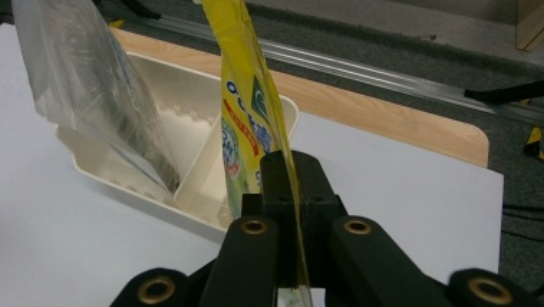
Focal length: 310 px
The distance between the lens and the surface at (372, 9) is 4.6 feet.
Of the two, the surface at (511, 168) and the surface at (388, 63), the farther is the surface at (388, 63).
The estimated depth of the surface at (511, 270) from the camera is 3.0 feet.
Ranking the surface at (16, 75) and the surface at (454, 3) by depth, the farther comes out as the surface at (454, 3).
